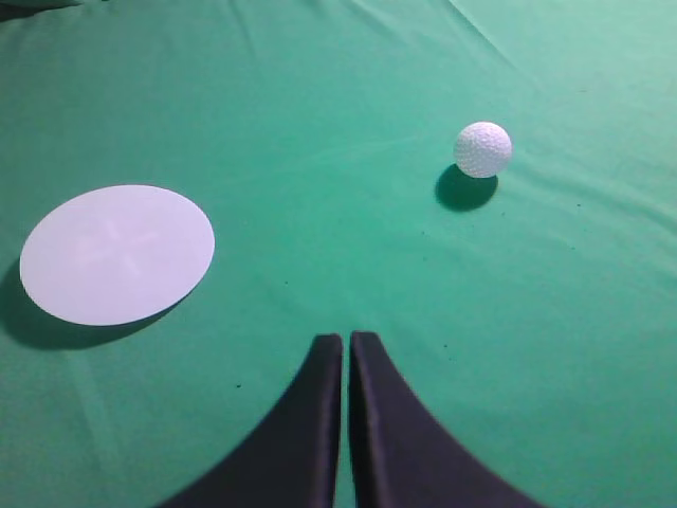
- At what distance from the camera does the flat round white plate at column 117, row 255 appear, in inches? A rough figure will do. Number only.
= 13
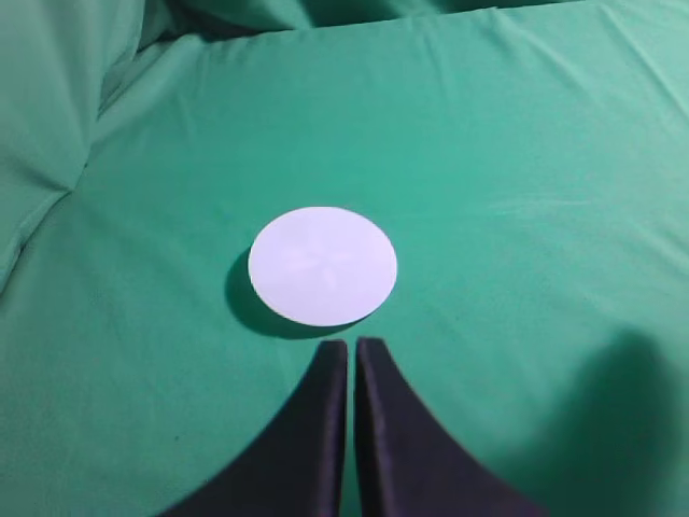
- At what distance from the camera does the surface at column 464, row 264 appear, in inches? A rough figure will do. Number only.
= 17
